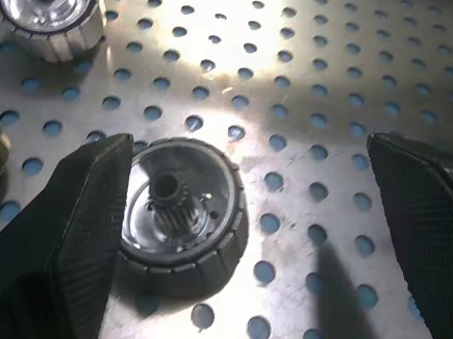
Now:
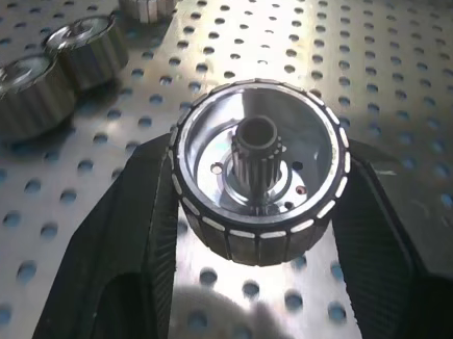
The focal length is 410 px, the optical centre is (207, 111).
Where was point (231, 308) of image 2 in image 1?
out of view
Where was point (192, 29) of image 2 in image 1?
[128, 72]
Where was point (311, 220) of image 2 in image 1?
on the gripper
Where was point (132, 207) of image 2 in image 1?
on the gripper
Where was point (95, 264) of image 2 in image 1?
on the gripper
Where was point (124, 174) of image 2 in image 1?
on the gripper
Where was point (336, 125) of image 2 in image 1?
moved
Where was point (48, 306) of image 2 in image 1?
on the gripper
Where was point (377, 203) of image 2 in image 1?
on the gripper
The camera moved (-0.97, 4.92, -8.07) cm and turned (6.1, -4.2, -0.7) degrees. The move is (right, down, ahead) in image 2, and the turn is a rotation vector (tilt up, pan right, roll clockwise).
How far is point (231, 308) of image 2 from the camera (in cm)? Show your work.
Match in image 1: out of view, so can't triangulate
Estimated depth ≈ 13.9 cm
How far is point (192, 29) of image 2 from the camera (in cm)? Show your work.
Match in image 1: (128, 72)
Lens distortion: small
Corrected for the turn = (128, 72) rotated by (-6.1, 4.2, 0.7) degrees = (159, 115)
Parallax in y = 115 − 29 = 86 px
Pixels from centre = 115 − 111 = 4 px
Depth = (focal length × move down − pixels from centre × move ahead) / parallax = (410 × 4.92 − 4 × (-8.07)) / 86 = (2017.2 − (-32.28)) / 86 = 2049.48 / 86 = 23.8 cm
